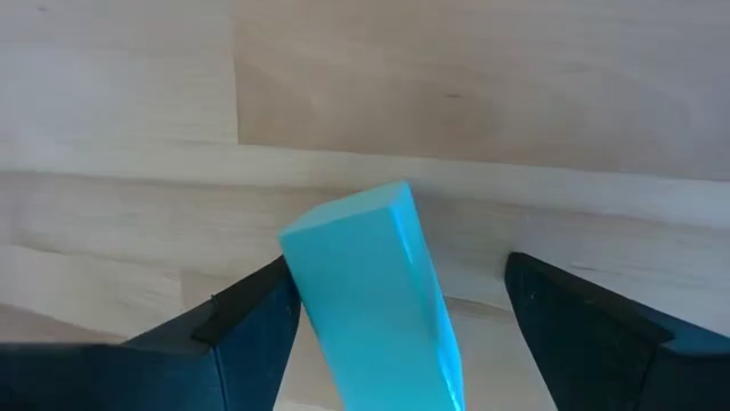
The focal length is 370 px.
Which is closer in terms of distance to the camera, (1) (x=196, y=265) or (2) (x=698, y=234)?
(2) (x=698, y=234)

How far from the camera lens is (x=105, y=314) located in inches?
5.60

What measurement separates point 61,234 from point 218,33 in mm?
98

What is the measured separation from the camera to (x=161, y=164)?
0.405 ft

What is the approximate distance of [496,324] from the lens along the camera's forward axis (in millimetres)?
114

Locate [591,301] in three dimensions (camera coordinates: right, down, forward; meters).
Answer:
(0.046, 0.019, 0.075)

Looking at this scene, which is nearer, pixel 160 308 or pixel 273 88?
pixel 273 88

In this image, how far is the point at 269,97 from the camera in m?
0.111

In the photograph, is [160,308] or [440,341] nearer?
[440,341]

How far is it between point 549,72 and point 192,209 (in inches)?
4.60

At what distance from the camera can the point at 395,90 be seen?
0.342 feet

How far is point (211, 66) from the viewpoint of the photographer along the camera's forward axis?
113mm

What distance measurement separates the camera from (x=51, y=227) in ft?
0.452

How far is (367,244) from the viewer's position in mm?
86

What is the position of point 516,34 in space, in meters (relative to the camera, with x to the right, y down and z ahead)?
(0.039, -0.046, 0.096)

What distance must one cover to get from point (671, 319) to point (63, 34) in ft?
0.596

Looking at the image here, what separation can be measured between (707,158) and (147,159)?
0.540ft

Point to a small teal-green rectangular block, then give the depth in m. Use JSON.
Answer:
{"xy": [371, 303], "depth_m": 0.089}
